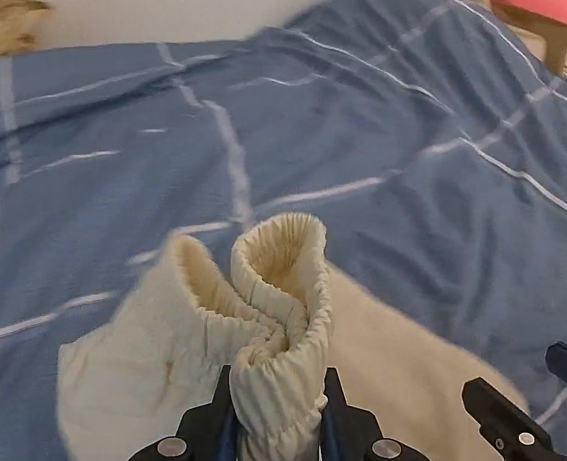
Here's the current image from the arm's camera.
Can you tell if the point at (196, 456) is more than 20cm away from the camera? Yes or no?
No.
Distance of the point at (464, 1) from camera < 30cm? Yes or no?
No.
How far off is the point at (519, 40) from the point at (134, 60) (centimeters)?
78.8cm.
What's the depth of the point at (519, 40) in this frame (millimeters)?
611mm.
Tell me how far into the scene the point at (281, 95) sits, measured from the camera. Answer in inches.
20.6in.
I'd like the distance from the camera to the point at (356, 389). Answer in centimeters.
21.2cm.
